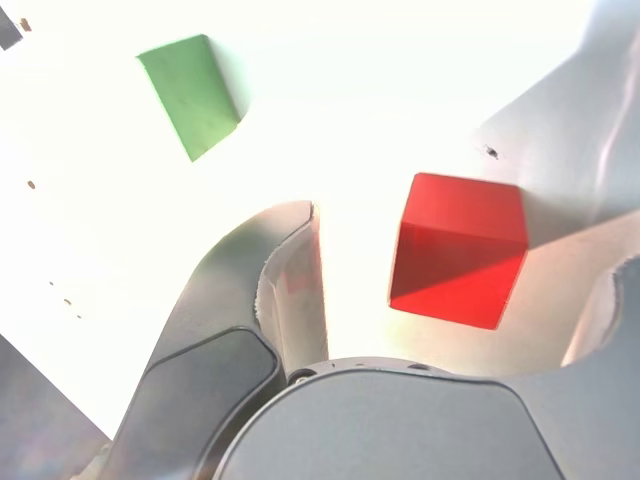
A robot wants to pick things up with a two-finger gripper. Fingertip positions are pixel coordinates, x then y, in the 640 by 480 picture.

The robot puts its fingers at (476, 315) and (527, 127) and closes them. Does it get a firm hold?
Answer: Yes

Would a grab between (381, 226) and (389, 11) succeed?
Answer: No

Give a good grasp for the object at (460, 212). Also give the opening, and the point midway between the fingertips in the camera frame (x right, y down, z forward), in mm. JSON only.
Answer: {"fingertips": [[377, 217], [542, 246]], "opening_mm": 59, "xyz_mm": [51, -3, 144]}

